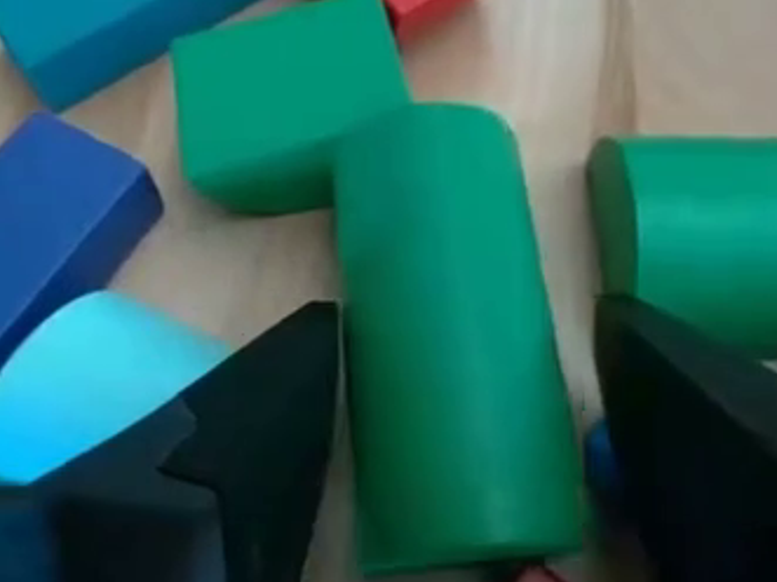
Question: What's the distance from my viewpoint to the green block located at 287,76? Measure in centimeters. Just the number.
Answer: 11.9

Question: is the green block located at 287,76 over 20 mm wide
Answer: yes

